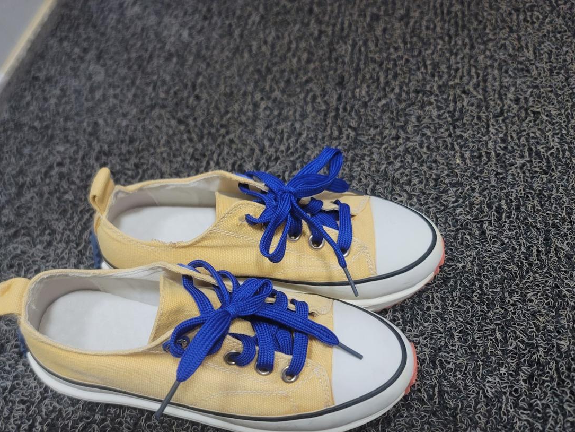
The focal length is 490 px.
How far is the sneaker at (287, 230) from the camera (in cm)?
34.4
